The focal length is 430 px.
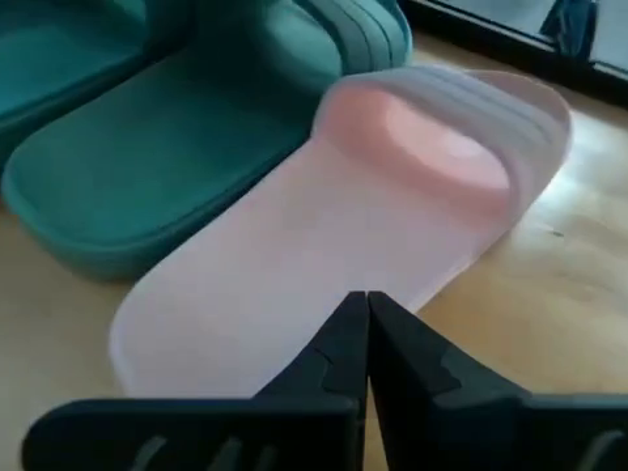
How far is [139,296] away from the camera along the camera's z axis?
157 mm

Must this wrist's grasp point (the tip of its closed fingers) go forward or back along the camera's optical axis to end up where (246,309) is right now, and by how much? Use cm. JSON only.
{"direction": "forward", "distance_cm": 5.0}

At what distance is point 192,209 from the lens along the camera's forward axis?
176mm

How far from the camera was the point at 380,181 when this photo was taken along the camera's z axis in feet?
0.666

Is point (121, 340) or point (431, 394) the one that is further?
point (121, 340)

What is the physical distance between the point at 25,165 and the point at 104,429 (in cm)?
18.1

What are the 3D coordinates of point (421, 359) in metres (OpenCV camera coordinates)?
(0.018, 0.020, 0.069)

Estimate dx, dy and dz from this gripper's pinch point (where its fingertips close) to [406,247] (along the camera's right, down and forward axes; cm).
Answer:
(2.6, -1.4, 7.6)

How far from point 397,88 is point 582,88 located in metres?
0.213

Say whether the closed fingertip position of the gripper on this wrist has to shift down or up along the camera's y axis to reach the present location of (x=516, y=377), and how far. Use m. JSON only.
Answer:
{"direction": "down", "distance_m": 0.042}

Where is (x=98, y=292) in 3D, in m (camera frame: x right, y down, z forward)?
(-0.090, 0.024, 0.180)

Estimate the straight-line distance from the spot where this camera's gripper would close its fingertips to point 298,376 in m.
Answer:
0.049

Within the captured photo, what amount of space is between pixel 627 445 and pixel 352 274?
0.141 m

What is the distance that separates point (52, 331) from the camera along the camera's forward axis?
168 millimetres

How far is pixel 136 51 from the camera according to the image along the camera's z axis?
231mm

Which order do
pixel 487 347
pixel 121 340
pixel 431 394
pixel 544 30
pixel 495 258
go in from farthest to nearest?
pixel 544 30 > pixel 495 258 > pixel 487 347 > pixel 121 340 > pixel 431 394

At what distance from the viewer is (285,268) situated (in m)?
0.171

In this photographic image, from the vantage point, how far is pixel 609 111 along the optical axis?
0.992 ft

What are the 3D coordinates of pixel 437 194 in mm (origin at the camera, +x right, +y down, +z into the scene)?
(60, -20, 202)

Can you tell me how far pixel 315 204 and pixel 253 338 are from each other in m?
0.067

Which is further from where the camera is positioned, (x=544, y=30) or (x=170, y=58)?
(x=544, y=30)

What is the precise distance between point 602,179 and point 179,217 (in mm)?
251

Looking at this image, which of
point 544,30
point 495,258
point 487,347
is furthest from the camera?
point 544,30

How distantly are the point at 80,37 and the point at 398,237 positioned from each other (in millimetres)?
206

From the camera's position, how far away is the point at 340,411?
0.034m

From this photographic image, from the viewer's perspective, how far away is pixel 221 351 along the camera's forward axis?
0.494 ft

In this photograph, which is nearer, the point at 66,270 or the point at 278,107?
the point at 66,270
